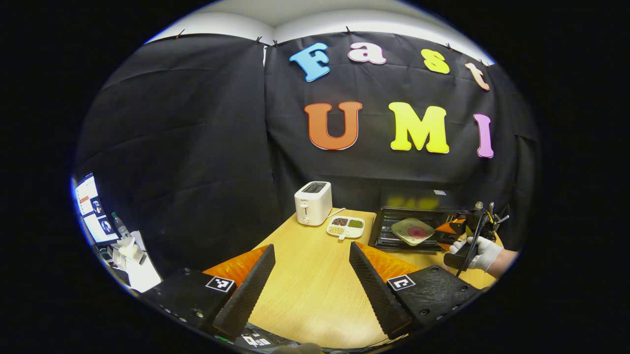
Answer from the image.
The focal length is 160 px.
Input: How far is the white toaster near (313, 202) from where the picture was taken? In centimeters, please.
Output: 60.6 centimeters
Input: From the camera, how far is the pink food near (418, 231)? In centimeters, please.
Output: 44.8 centimeters
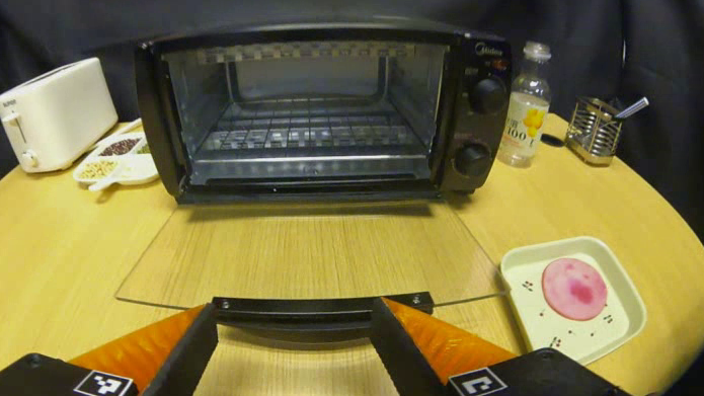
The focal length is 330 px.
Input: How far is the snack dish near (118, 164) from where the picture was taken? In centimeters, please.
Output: 33.8 centimeters
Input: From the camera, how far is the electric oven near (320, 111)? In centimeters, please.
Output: 42.7 centimeters
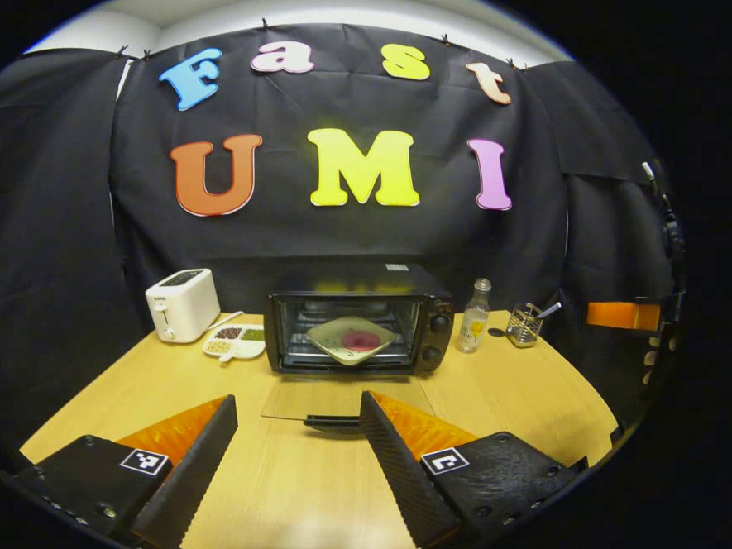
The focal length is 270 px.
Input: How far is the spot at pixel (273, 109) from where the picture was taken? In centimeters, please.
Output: 65.5 centimeters
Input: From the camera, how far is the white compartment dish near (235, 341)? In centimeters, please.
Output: 51.8 centimeters
